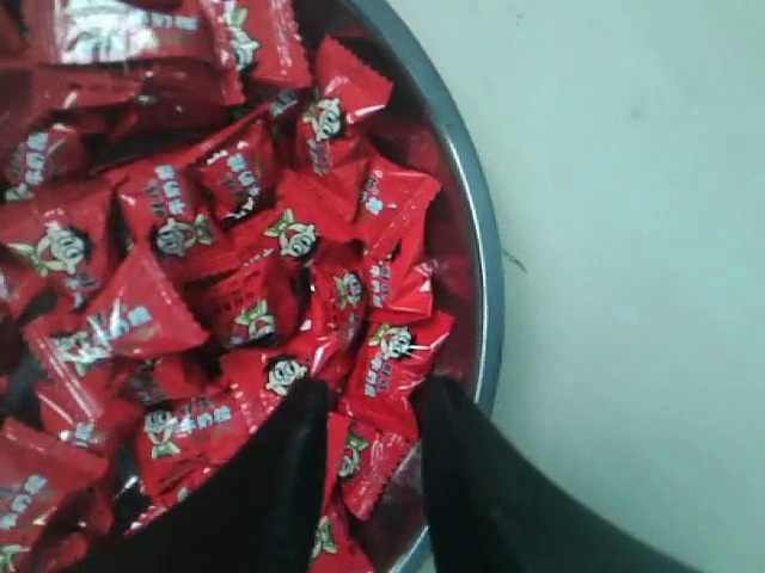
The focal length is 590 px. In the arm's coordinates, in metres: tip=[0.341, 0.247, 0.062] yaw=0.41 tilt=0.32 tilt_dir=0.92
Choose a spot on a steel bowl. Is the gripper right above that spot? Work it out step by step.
Steel bowl: pixel (423, 136)
Going straight down, the gripper lands at: (319, 326)
Error right in the image ≈ 0.028 m
Error up in the image ≈ 0.057 m
Image right, in the arm's axes = (cos(yaw), sin(yaw)) = (cos(0.41), sin(0.41)) = (0.917, 0.399)
Image up, in the arm's axes = (-sin(yaw), cos(yaw)) = (-0.399, 0.917)
Move = error right · image right + error up · image up = 0.028 · (0.917, 0.399) + 0.057 · (-0.399, 0.917) = (0.003, 0.063) m
New position = tip + move = (0.341, 0.247) + (0.003, 0.063) = (0.344, 0.310) m
Length of the move = √(0.003² + 0.063²) = 0.063 m
Lined up (within 0.02 m)? 0.063 ≥ 0.02, so no
